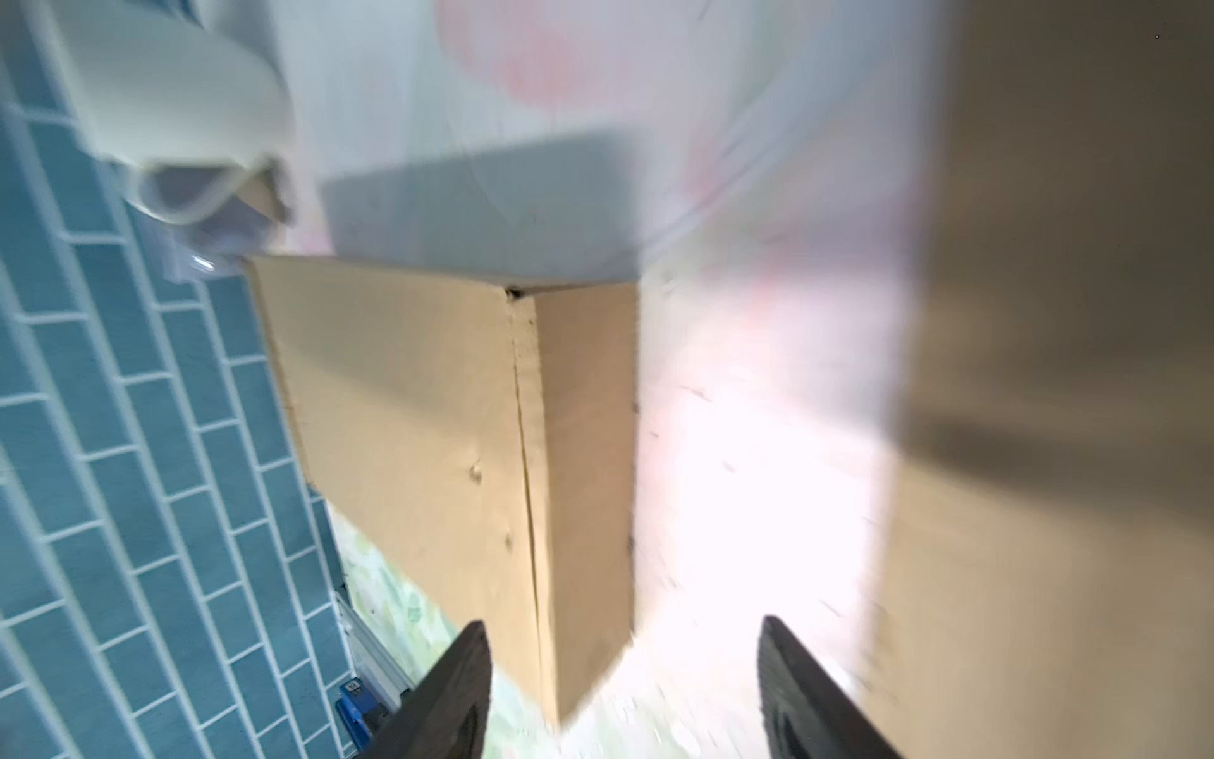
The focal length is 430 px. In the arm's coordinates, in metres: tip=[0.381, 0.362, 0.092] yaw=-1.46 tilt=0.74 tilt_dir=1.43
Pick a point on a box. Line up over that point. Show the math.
Box: pixel (407, 420)
Going straight down, the gripper lands at: (753, 503)
Error right in the image ≈ -0.130 m
Error up in the image ≈ 0.013 m
Image right, in the arm's axes = (cos(yaw), sin(yaw)) = (cos(-1.46), sin(-1.46)) = (0.111, -0.994)
Image up, in the arm's axes = (-sin(yaw), cos(yaw)) = (0.994, 0.111)
Move = error right × image right + error up × image up = -0.130 × (0.111, -0.994) + 0.013 × (0.994, 0.111) = (-0.002, 0.131) m
Goal = tip + move = (0.381, 0.362) + (-0.002, 0.131) = (0.379, 0.493) m
Length of the move = √((-0.002)² + 0.131²) = 0.131 m
Lined up already (within 0.02 m)? 0.131 ≥ 0.02, so no
